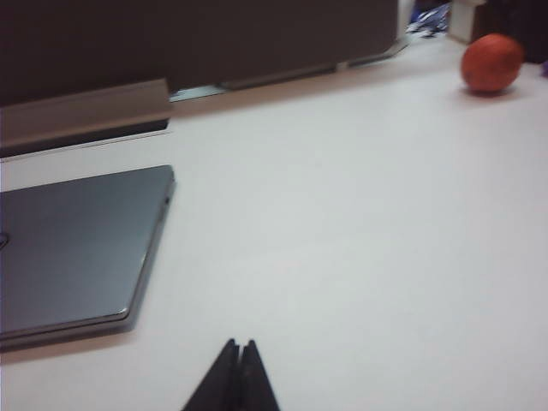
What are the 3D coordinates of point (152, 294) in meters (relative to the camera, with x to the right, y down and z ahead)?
(-0.102, 0.073, 0.316)

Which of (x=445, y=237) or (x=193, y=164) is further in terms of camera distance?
(x=193, y=164)

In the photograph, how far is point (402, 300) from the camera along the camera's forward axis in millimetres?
276

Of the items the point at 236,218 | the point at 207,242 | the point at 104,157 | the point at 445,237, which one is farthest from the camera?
the point at 104,157

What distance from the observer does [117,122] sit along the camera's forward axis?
67.9cm

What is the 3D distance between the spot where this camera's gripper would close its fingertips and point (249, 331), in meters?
0.184

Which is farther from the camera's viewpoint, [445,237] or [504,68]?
[504,68]

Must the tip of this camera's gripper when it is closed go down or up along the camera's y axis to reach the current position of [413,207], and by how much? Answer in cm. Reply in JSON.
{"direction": "up", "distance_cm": 3.4}

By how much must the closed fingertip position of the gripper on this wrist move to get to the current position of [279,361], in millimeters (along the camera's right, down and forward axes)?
(9, 63, 154)

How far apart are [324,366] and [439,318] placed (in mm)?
84

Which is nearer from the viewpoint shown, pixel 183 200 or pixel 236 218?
pixel 236 218

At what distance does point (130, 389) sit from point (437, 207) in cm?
28.7

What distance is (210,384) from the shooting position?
8.2 cm

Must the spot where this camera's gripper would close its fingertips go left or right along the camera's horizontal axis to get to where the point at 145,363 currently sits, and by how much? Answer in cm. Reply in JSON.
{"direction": "left", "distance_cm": 8.0}

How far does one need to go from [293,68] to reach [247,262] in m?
0.475

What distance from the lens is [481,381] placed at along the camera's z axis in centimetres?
22.2

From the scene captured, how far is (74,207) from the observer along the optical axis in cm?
40.7

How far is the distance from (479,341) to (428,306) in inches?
1.45

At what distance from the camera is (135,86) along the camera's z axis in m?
0.659

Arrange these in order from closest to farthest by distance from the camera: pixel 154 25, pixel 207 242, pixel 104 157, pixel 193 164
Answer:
pixel 207 242 → pixel 193 164 → pixel 104 157 → pixel 154 25

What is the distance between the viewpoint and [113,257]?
1.081ft

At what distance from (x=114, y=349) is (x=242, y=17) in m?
0.552

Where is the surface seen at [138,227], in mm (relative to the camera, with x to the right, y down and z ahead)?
(-130, 21, 361)

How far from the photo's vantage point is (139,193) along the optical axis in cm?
41.4

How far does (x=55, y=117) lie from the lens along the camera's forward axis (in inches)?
26.54

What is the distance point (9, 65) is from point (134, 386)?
0.624 m

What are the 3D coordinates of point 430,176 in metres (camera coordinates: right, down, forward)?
(0.155, -0.028, 0.401)
